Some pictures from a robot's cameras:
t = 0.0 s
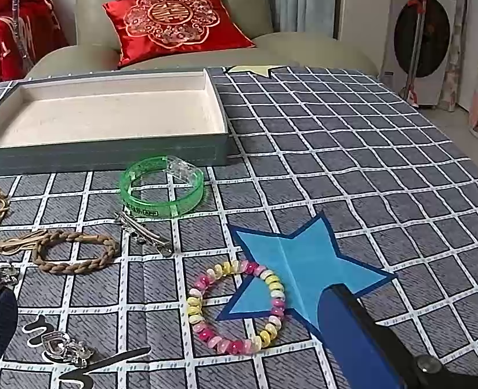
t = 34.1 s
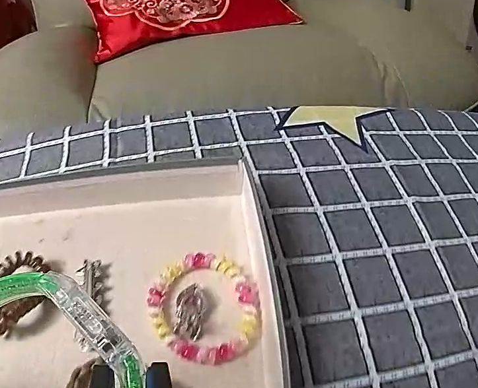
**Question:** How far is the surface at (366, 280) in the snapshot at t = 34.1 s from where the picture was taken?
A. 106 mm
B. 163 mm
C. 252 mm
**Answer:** C

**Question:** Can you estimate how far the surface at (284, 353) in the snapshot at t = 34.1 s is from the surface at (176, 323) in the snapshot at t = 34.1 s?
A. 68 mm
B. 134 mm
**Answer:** A

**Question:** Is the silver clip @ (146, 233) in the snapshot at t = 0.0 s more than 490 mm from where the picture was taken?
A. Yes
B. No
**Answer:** B

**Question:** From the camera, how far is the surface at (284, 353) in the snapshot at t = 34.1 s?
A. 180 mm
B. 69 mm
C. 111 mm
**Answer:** A

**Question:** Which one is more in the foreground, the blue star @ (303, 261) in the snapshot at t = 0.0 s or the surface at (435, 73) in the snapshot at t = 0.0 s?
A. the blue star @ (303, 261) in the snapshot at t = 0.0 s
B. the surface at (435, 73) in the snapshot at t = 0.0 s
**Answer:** A

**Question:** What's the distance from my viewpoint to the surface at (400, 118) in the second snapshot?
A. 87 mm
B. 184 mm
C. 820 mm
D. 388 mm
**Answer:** D

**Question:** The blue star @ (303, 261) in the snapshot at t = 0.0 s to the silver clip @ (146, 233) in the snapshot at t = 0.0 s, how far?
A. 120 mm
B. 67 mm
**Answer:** A

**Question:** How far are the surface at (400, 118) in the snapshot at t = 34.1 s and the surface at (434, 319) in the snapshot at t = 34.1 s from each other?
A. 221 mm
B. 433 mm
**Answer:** A

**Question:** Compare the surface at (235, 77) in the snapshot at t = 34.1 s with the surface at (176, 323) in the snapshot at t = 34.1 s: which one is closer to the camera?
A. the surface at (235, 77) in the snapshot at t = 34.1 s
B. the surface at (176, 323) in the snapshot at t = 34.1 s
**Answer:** B

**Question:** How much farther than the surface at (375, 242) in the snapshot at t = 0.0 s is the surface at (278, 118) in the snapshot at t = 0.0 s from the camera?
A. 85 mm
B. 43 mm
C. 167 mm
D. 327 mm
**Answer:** C

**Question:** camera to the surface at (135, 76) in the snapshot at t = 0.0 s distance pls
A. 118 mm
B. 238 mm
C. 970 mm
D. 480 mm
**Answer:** D

